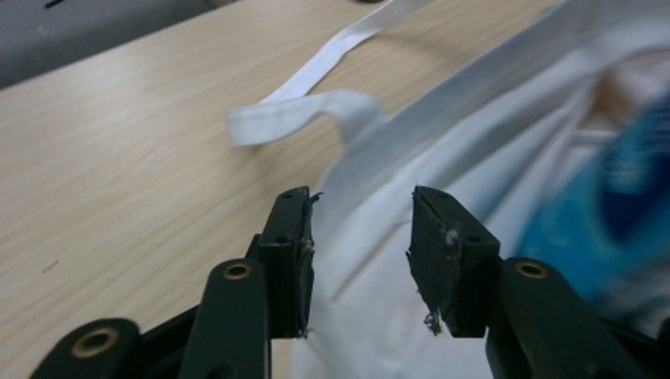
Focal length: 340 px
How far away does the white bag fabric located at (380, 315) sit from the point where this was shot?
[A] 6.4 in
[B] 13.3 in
A
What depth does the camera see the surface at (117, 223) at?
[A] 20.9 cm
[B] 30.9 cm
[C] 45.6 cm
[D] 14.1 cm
A
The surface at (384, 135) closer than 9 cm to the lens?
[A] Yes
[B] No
B
